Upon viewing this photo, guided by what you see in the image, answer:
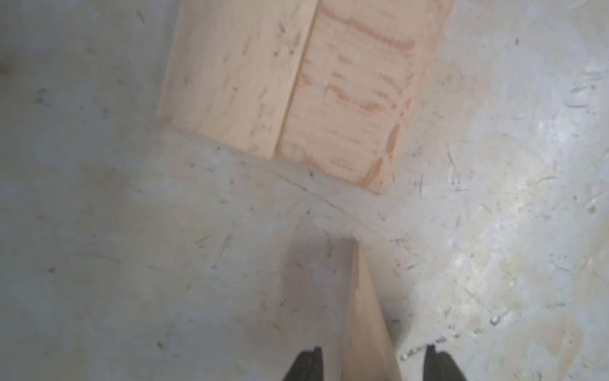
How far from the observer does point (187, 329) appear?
0.359 ft

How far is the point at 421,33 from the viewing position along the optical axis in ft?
0.229

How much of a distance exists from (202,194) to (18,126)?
1.92 inches

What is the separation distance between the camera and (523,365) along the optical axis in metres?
0.100

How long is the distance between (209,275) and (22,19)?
7.6 cm

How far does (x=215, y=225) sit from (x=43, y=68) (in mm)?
56

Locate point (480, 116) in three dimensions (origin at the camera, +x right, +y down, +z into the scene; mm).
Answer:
(47, -18, 82)

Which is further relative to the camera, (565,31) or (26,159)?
(26,159)

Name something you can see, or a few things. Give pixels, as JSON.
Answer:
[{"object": "wooden wedge", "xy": [365, 311]}]

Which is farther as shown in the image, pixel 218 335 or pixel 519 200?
pixel 218 335

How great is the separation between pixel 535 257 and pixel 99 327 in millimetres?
131

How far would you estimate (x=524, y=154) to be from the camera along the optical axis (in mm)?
83

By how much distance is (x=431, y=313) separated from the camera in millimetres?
98

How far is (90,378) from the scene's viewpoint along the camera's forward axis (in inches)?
4.65

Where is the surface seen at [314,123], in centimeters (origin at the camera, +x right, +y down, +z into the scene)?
(0.3, -1.5, 7.8)

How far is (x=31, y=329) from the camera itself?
0.116 m

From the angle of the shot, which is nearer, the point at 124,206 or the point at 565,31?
the point at 565,31

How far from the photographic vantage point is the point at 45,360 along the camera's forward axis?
11.8 centimetres
